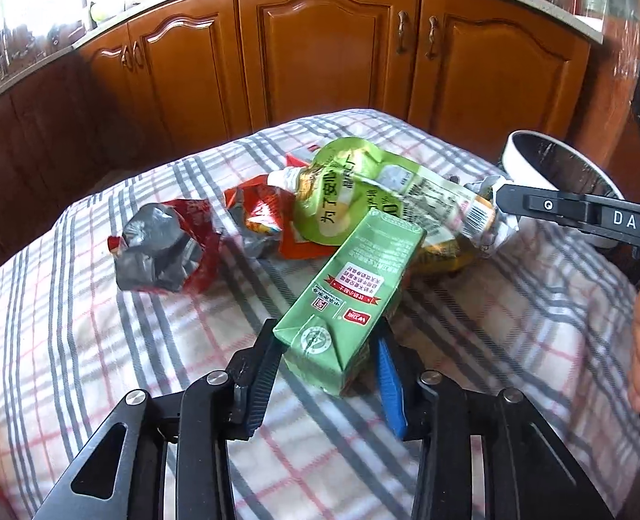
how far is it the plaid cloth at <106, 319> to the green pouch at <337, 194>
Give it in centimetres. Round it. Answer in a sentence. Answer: The segment joining the plaid cloth at <106, 319> and the green pouch at <337, 194> has a length of 17 cm.
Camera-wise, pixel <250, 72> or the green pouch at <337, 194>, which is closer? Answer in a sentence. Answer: When pixel <250, 72> and the green pouch at <337, 194> are compared by distance to the camera, the closer is the green pouch at <337, 194>.
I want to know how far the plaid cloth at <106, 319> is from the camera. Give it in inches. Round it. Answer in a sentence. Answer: Looking through the camera, the plaid cloth at <106, 319> is about 6 in away.
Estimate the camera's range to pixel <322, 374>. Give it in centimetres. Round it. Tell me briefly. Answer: The depth of pixel <322, 374> is 11 cm.
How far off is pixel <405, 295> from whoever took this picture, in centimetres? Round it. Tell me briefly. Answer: Measured from the camera, pixel <405, 295> is 17 cm away.
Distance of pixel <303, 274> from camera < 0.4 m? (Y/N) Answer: Y.
